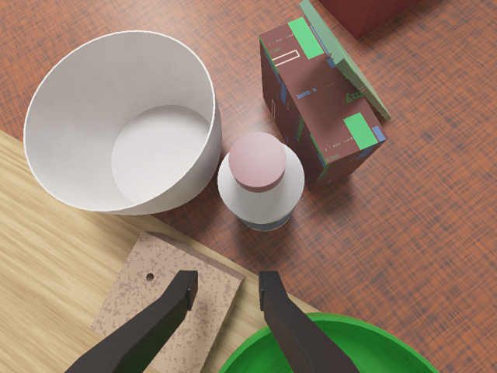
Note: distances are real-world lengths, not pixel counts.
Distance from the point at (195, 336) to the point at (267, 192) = 12.5 cm
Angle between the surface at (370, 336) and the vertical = 31 degrees
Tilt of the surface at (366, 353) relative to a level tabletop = 40 degrees
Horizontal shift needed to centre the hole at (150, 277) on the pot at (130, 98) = 11.9 cm
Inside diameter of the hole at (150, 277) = 0.6 cm
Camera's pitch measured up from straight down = 15 degrees
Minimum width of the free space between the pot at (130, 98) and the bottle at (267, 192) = 1.5 cm
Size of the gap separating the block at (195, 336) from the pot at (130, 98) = 1.3 cm
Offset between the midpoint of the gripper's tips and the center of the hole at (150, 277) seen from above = 6.9 cm
